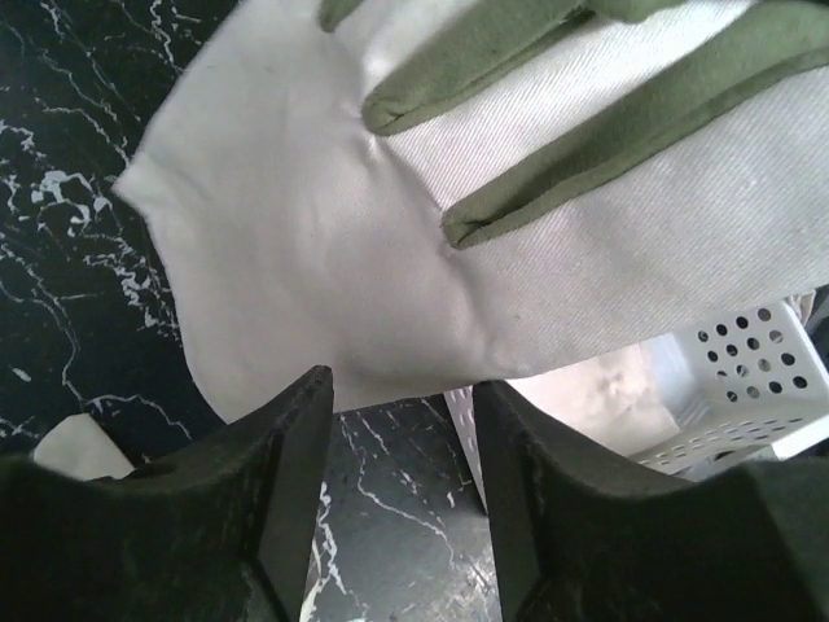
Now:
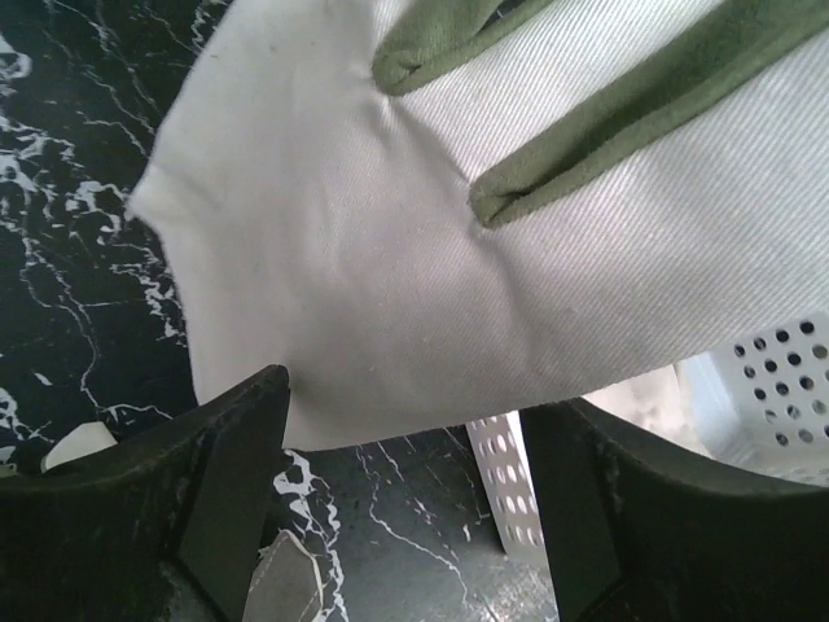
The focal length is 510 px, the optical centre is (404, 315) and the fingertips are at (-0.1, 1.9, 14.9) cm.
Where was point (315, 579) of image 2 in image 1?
[313, 553]
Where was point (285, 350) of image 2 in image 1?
[278, 336]
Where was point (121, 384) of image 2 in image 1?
[103, 375]
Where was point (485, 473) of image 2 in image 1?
[465, 442]
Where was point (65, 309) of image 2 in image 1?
[39, 302]
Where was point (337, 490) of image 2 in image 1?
[326, 467]
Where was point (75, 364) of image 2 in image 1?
[55, 358]
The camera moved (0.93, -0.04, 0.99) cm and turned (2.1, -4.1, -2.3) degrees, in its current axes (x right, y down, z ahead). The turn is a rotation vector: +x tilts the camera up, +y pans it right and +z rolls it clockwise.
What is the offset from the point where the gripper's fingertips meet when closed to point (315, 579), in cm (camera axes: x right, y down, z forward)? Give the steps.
Match in image 1: (313, 553)
Lens distortion: small
Without the rotation = (313, 553) rotated by (-2.1, 4.1, 2.3) degrees = (339, 570)
Shift in x = 339 - 315 = 24 px
Pixels from centre = 339 - 404 = -65 px
Depth = (focal length * move right - pixels from centre * move ahead) / shift = (510 * 0.93 - (-65) * 0.99) / 24 = (474.3 - (-64.35)) / 24 = 538.65 / 24 = 22.4 cm
Right of the camera = (x - centre x) * depth / focal length = (315 - 404) * 22.4 / 510 = -3.9 cm
Down from the camera = (y - centre y) * depth / focal length = (579 - 315) * 22.4 / 510 = 11.6 cm
From the fingertips = (right, down, depth) - fingertips = (-3.9, 11.6, 22.4) - (-0.1, 1.9, 14.9) = (-3.8, 9.7, 7.5) cm
Between the fingers? no
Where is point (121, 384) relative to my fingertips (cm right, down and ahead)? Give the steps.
Match in image 1: (103, 375)
Lens distortion: small
Without the rotation = (103, 375) rotated by (-2.1, 4.1, 2.3) degrees = (147, 380)
Shift in x = 147 - 121 = 26 px
Pixels from centre = 147 - 404 = -257 px
Depth = (focal length * move right - pixels from centre * move ahead) / shift = (510 * 0.93 - (-257) * 0.99) / 26 = (474.3 - (-254.43)) / 26 = 728.73 / 26 = 28.0 cm
Right of the camera: about -15.8 cm
Down from the camera: about 3.8 cm
From the fingertips = (right, down, depth) - fingertips = (-15.8, 3.8, 28.0) - (-0.1, 1.9, 14.9) = (-15.7, 1.9, 13.1) cm
Between the fingers? no
